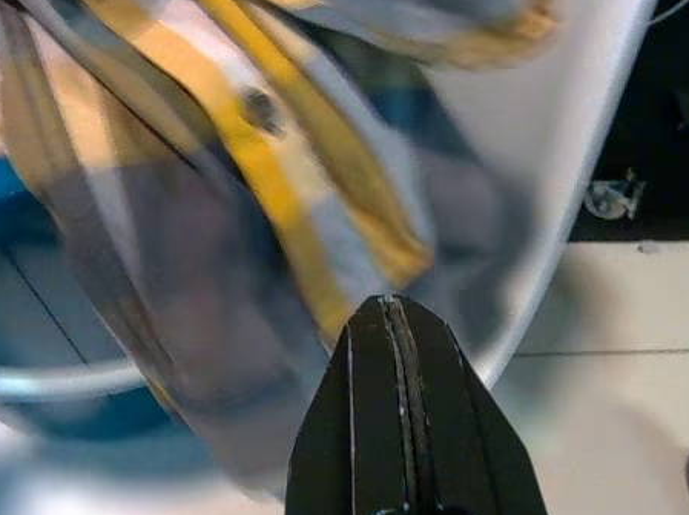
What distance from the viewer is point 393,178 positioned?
0.198m

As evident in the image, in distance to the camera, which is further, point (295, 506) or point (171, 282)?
point (171, 282)

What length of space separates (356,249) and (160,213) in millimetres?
58

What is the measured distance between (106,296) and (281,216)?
0.055 metres

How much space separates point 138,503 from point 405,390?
0.376 metres

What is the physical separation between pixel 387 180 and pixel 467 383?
11.8cm

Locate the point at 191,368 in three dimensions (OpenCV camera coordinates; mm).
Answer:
(-47, 34, 191)

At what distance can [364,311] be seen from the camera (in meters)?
0.099

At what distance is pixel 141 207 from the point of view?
17.2 centimetres

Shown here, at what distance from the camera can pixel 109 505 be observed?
40.4cm

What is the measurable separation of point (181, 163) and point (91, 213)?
1.13 inches

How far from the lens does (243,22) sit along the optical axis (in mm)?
180

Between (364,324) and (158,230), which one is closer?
(364,324)

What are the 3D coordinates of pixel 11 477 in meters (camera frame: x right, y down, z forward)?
(-0.224, 0.148, 0.421)

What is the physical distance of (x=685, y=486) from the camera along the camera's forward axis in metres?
0.855

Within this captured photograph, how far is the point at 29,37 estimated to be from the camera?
172 millimetres

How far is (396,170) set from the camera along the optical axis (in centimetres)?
19.9

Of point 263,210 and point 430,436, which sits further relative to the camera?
point 263,210

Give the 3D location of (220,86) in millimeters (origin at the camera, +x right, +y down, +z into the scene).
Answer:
(-35, -48, 174)

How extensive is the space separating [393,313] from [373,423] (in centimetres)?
2.5

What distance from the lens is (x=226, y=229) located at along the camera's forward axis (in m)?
0.186
